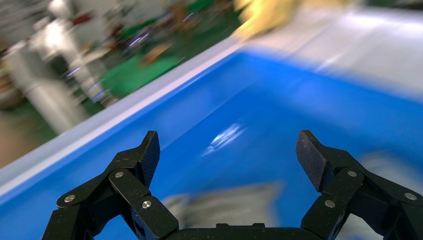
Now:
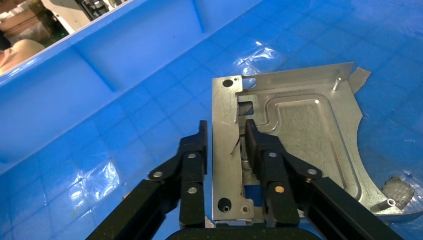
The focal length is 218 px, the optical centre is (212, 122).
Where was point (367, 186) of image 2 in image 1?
out of view
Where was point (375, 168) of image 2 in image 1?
out of view
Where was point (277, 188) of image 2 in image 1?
on the gripper
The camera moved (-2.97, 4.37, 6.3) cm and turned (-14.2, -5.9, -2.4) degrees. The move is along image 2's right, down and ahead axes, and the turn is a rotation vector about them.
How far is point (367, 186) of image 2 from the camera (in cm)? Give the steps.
Same point in image 1: out of view, so can't triangulate
Depth: about 15.8 cm
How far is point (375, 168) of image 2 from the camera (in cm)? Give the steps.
Same point in image 1: out of view, so can't triangulate
Depth: about 18.2 cm
